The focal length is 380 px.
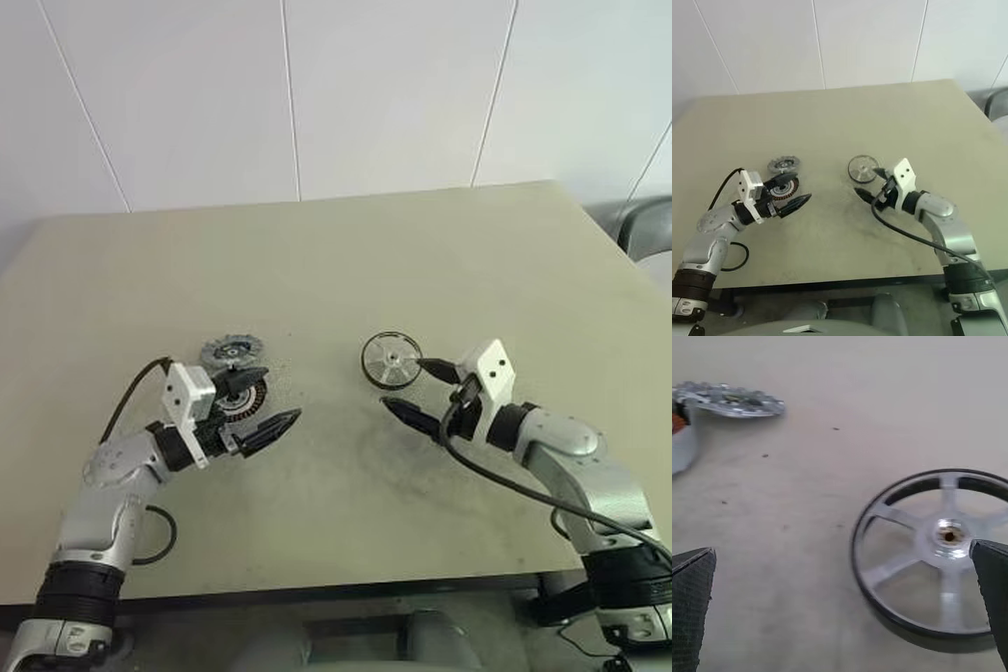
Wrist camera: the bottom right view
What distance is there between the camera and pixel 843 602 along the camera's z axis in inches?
6.34

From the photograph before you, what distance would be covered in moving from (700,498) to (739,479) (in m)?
0.03

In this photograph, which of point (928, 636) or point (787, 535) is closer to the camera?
point (928, 636)

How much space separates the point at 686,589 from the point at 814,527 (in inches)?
4.91

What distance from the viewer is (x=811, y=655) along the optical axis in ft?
0.47

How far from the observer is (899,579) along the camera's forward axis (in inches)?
6.48

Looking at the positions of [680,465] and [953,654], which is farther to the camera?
[680,465]

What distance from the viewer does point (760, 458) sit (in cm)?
26.4

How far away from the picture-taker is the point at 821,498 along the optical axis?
222mm

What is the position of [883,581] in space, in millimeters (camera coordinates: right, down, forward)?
(19, 34, 165)

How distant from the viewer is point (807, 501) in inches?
8.70

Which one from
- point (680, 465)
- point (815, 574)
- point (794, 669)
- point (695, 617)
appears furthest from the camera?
point (680, 465)

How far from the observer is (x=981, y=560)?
9.9 cm

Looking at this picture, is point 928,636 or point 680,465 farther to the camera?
point 680,465

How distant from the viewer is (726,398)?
31.2 cm

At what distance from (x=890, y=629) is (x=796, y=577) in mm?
49

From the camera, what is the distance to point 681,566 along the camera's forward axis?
0.08 metres

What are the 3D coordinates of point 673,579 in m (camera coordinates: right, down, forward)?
(-0.033, 0.015, 0.071)

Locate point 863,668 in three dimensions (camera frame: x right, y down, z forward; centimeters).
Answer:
(0.9, 6.2, 13.9)

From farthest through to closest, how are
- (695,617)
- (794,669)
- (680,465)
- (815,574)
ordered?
(680,465), (815,574), (794,669), (695,617)

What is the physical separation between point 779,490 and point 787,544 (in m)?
0.05

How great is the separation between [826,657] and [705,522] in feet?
0.36

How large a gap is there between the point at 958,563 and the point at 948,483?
0.129 ft
